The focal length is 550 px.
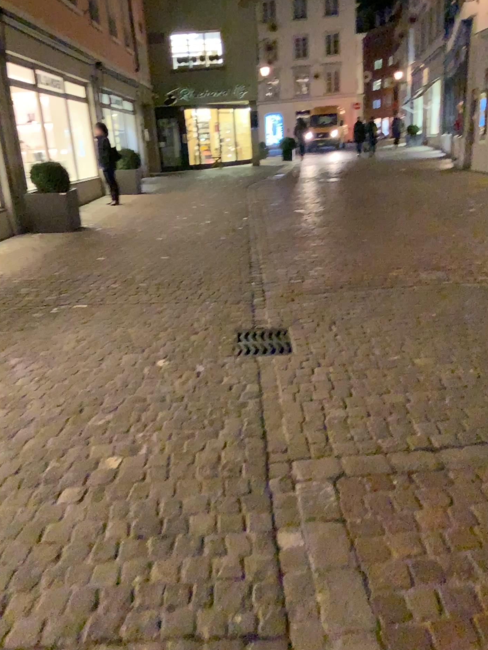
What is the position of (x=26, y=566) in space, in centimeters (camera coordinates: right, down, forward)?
(-71, 79, 181)

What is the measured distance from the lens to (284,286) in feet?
16.1

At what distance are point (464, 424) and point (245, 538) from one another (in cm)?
123

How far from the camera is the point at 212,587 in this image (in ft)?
5.58

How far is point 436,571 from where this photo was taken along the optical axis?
171cm

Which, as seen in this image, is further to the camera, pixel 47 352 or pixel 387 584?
pixel 47 352

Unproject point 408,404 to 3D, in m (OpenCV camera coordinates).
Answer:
(0.82, 0.40, 2.75)

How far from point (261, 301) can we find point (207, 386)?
1575mm

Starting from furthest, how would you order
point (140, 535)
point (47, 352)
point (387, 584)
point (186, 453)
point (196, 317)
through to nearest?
1. point (196, 317)
2. point (47, 352)
3. point (186, 453)
4. point (140, 535)
5. point (387, 584)

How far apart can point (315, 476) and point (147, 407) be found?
1.03 m

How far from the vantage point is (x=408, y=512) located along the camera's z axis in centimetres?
198

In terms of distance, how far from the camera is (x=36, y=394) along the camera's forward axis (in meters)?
3.03

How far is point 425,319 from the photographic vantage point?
12.8 feet

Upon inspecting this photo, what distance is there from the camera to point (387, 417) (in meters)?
2.64

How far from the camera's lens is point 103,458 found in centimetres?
239

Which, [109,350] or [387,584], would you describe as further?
[109,350]

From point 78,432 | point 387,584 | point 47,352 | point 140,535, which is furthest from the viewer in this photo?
point 47,352

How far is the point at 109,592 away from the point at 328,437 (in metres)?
1.18

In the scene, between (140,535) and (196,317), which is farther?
(196,317)

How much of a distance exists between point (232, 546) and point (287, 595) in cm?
27

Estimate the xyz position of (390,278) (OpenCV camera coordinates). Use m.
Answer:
(1.31, -0.42, 4.92)

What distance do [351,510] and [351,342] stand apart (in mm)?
1685

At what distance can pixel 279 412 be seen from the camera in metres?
2.76
